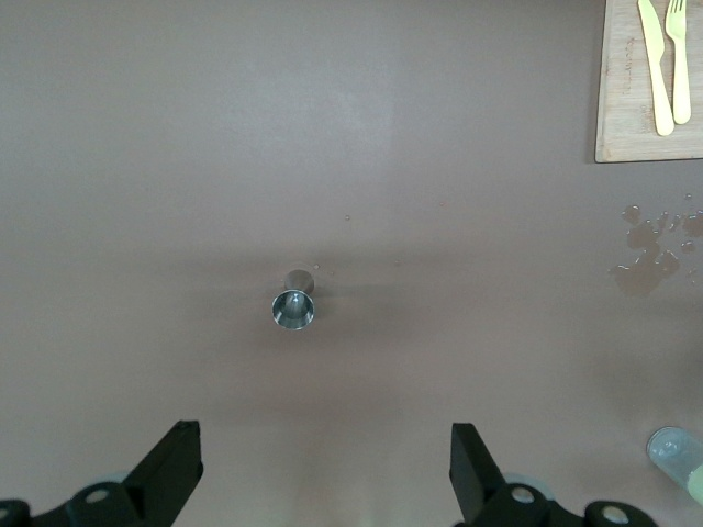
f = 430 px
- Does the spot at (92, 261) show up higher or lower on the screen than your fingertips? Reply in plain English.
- The spot at (92, 261) is higher in the image.
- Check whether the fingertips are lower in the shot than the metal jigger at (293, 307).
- Yes.
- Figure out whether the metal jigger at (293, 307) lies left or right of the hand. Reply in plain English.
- In this image, the metal jigger at (293, 307) sits on the gripper's left.
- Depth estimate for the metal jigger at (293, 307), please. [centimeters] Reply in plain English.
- Relative to the camera, the metal jigger at (293, 307) sits at a depth of 50.8 centimeters.
